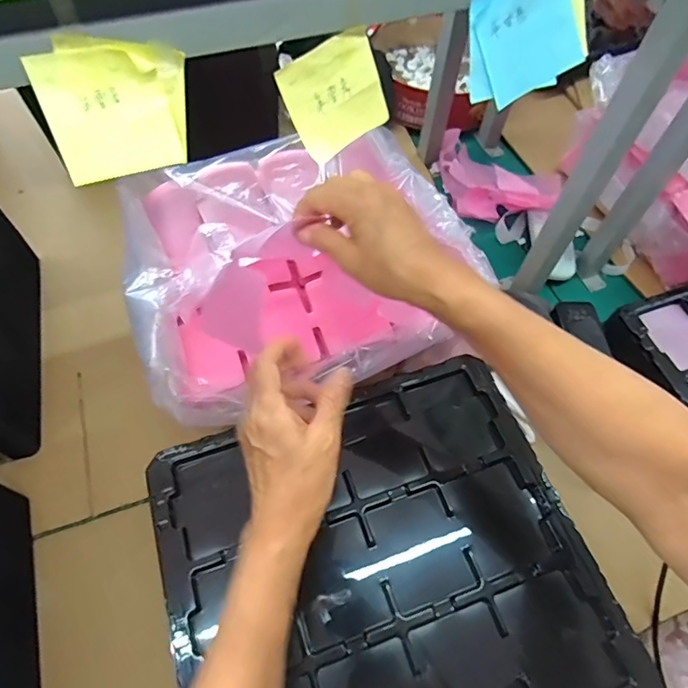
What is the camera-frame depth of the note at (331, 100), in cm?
37.5
